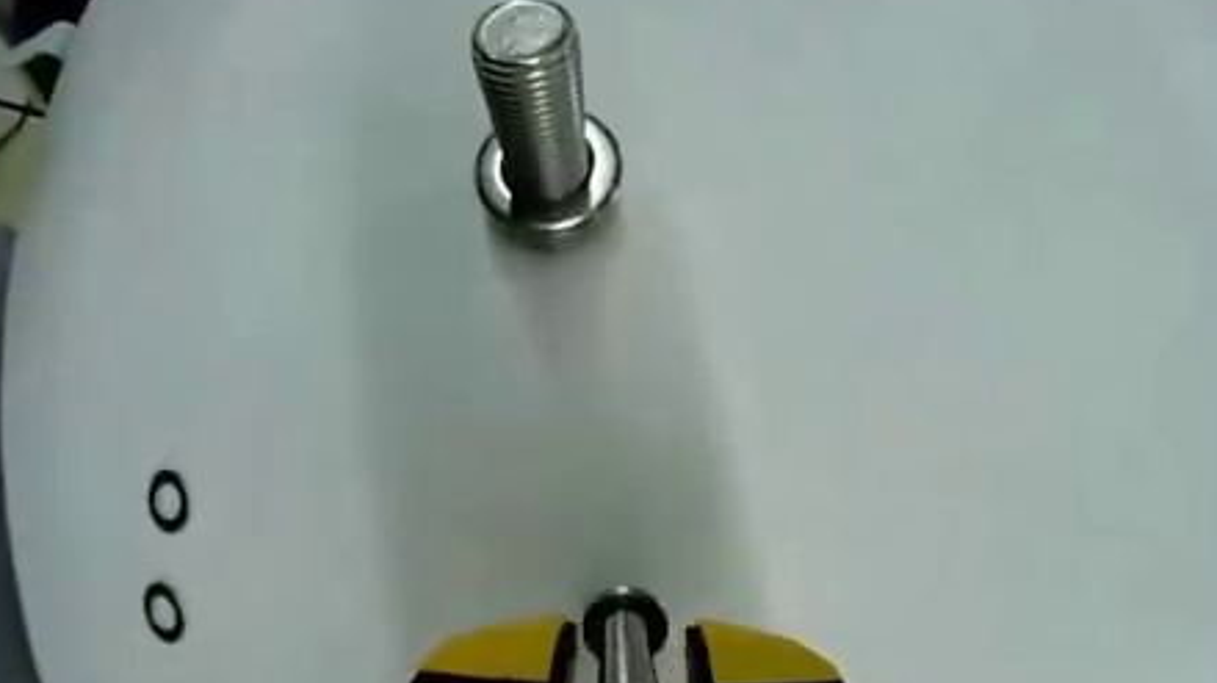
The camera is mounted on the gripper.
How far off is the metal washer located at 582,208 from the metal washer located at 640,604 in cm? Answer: 9.5
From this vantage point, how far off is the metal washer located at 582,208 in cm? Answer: 13.5
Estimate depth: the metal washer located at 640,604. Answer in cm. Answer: 13.1
